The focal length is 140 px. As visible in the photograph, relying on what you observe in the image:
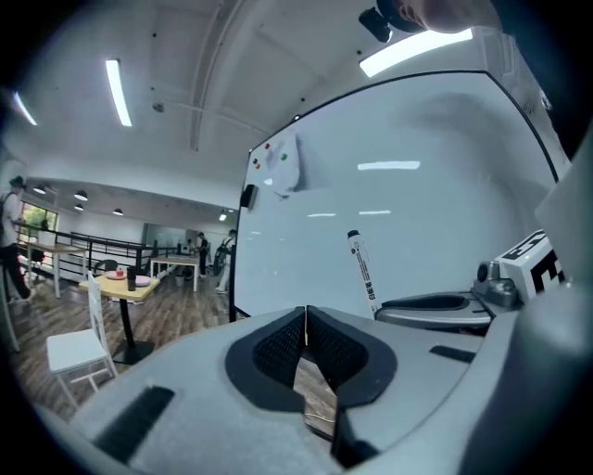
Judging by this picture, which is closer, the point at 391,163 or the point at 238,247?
the point at 391,163

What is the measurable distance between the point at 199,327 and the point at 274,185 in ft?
6.964

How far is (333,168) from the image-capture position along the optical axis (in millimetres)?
390

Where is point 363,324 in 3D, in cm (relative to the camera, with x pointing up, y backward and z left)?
(-5.4, -7.5, -3.8)

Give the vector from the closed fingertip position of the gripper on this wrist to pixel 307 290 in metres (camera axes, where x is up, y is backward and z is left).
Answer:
(-0.100, -0.283, -0.008)

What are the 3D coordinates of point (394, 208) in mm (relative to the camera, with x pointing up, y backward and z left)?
(68, -284, -211)

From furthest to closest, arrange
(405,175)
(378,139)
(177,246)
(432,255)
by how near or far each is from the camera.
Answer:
(177,246), (378,139), (405,175), (432,255)

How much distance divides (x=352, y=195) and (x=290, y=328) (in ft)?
1.137

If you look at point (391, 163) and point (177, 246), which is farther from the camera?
point (177, 246)

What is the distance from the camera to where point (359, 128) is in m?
0.350

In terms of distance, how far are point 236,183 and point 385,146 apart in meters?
3.502

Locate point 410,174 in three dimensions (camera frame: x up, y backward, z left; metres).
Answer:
(0.148, -0.265, -0.254)

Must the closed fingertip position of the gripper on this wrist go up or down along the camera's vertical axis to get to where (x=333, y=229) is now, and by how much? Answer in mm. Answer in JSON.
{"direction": "up", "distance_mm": 76}

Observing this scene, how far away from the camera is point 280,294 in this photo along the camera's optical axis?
452mm

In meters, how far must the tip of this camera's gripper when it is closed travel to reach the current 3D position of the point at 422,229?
0.290

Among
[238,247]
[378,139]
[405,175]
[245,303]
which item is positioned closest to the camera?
[405,175]

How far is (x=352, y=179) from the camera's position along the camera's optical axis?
35.1cm

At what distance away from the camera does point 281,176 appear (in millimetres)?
515

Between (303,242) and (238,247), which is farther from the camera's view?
(238,247)

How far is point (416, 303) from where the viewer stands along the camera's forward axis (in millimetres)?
120

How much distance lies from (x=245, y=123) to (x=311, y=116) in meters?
2.350

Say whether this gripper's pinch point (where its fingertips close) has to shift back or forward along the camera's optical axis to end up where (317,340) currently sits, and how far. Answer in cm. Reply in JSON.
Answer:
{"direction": "back", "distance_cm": 2.4}

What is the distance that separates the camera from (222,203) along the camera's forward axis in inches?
113.66

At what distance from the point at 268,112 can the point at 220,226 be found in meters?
3.917

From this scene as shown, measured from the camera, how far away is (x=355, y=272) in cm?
32.0

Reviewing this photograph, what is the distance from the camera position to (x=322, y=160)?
1.363ft

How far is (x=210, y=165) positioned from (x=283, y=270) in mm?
3525
